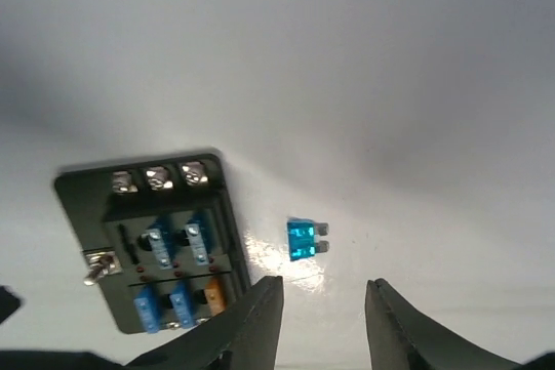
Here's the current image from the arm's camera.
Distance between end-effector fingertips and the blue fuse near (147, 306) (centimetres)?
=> 7.3 centimetres
